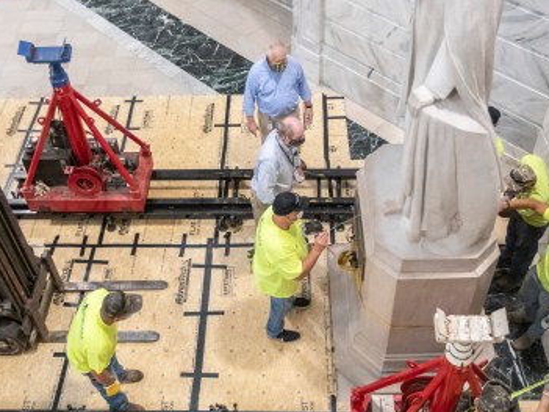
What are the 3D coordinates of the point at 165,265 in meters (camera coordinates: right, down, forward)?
(-1.01, 0.54, 6.23)

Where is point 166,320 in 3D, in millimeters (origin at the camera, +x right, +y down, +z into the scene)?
(-928, 976, 5860)

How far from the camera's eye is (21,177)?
22.6 ft

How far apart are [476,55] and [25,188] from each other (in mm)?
4560

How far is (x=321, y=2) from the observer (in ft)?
24.6

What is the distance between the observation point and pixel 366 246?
15.5ft

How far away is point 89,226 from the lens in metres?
6.62

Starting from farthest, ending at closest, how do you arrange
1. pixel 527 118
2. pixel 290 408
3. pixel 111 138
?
1. pixel 111 138
2. pixel 527 118
3. pixel 290 408

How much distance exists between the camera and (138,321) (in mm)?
5868

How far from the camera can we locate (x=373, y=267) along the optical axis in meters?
4.67

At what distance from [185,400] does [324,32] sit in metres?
4.52

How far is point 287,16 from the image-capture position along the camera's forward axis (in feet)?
31.5

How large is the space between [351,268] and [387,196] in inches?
47.1

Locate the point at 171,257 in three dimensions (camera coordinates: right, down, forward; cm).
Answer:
(-96, 47, 629)

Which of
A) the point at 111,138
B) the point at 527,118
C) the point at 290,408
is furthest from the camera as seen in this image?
the point at 111,138

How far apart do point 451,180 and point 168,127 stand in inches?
164

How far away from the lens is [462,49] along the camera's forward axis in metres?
3.44

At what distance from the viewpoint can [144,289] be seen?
6.06 meters

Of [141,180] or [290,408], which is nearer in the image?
[290,408]

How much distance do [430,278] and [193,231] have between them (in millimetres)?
2696

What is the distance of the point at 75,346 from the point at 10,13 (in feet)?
22.9

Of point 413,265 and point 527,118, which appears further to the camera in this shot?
point 527,118
